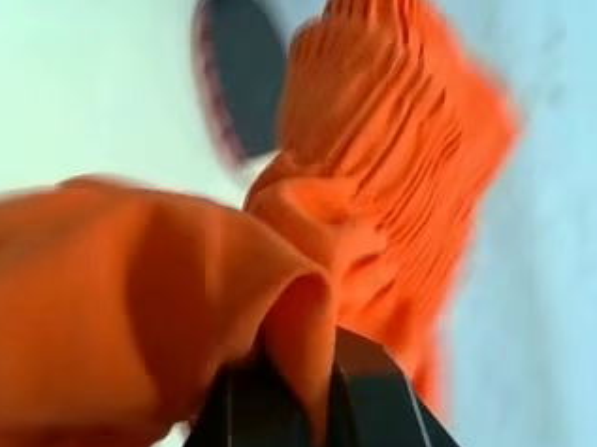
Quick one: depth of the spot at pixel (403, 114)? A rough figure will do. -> Roughly 14 centimeters from the viewpoint.
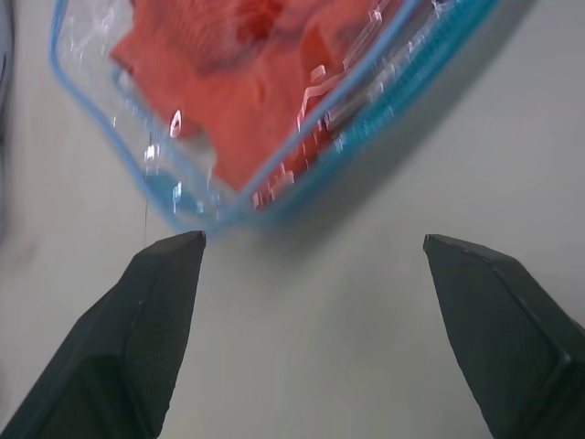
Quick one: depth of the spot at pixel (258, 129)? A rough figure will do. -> Roughly 16 centimeters from the viewpoint.
